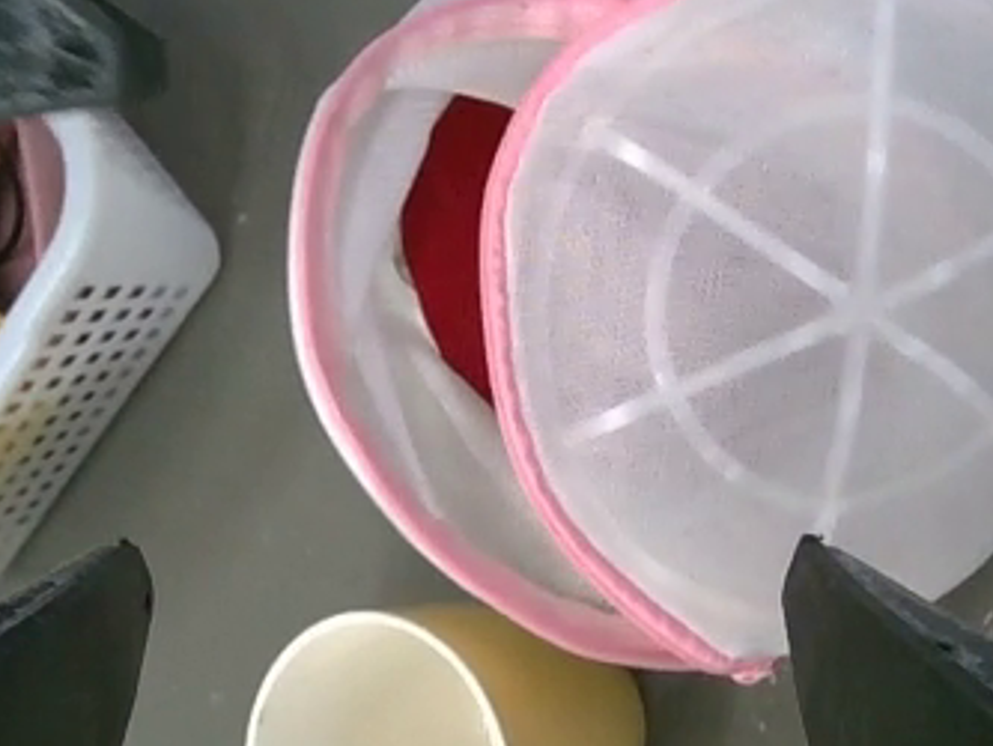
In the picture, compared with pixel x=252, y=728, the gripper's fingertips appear higher.
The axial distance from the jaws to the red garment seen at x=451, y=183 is 14.0 centimetres.
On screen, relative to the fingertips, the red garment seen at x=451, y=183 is higher.
